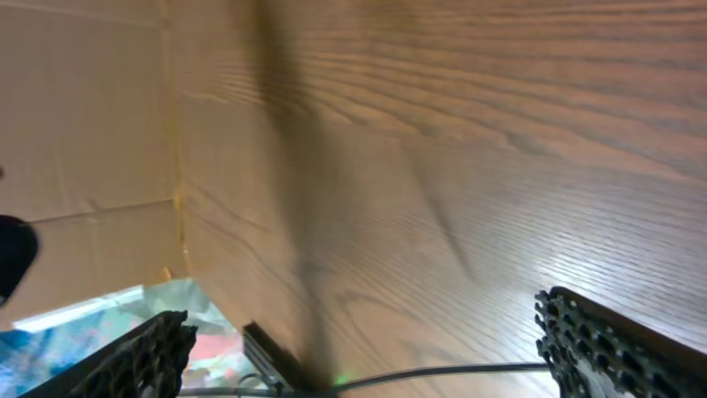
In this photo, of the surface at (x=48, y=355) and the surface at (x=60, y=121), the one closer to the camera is the surface at (x=60, y=121).
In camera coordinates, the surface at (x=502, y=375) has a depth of twenty-nine centimetres.
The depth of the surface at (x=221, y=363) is one hundred ten centimetres.
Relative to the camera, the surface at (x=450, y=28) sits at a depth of twenty-eight centimetres.
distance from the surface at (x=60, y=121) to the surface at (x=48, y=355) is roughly fifty-two centimetres
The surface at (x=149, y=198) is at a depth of eighty-three centimetres.
